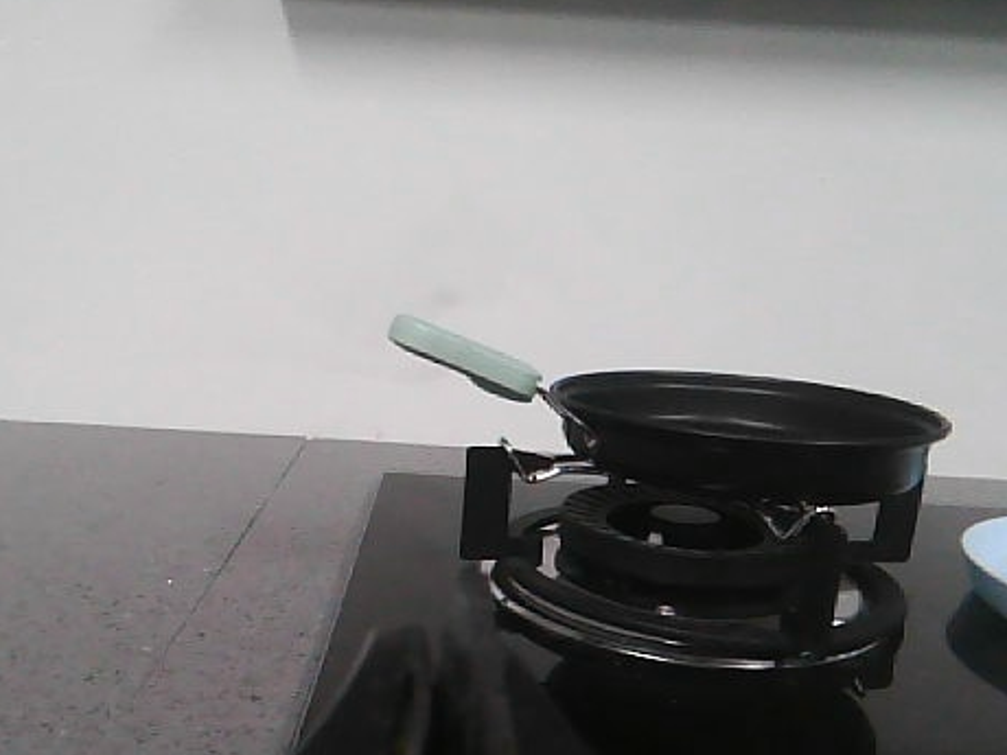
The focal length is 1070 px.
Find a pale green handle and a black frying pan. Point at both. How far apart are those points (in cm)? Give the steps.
Pale green handle: pixel (500, 373), depth: about 41.3 cm
Black frying pan: pixel (695, 432), depth: about 38.6 cm
Offset across the image: about 7.3 cm
Depth offset = 41.3 - 38.6 = 2.7 cm
Total distance = sqrt(offset across the image^2 + depth offset^2) = sqrt(7.3^2 + 2.7^2) = 7.8 cm
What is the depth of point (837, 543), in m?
0.37
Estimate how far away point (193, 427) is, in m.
0.76
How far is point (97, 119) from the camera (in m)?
0.70
